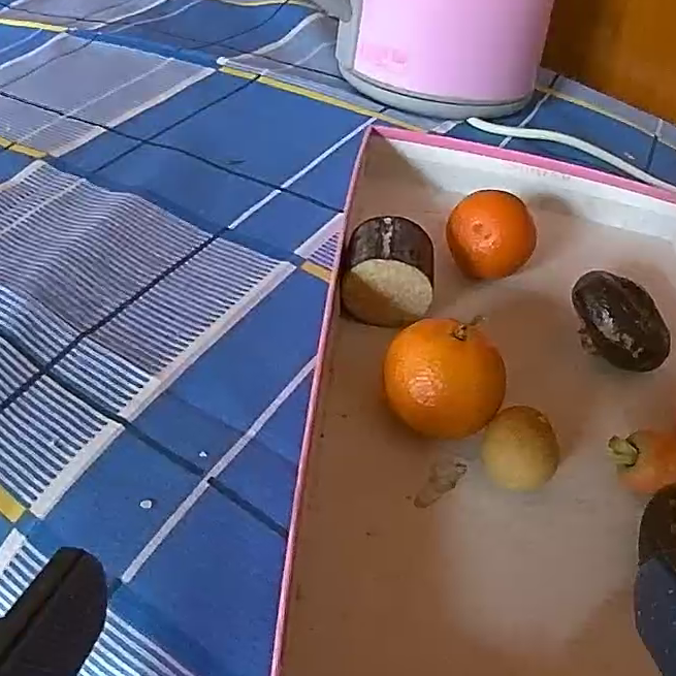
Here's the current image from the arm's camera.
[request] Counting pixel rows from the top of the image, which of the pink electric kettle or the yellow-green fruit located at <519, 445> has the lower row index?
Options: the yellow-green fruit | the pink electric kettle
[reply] the pink electric kettle
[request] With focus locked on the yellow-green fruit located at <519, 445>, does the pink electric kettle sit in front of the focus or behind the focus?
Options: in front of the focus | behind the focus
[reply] behind the focus
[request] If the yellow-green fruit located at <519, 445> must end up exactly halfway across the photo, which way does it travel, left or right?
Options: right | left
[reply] left
